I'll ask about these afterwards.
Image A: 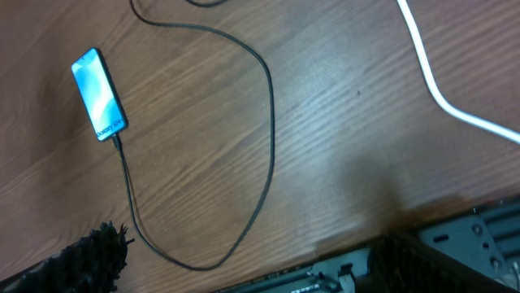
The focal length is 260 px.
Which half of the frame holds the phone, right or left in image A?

left

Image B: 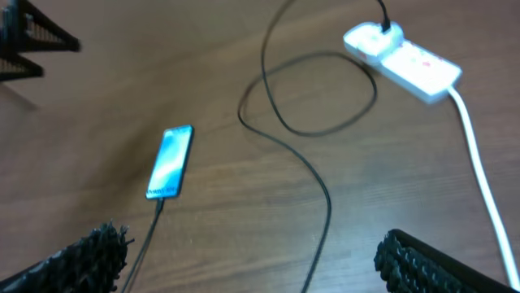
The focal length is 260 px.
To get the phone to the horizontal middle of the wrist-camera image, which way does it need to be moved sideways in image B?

right

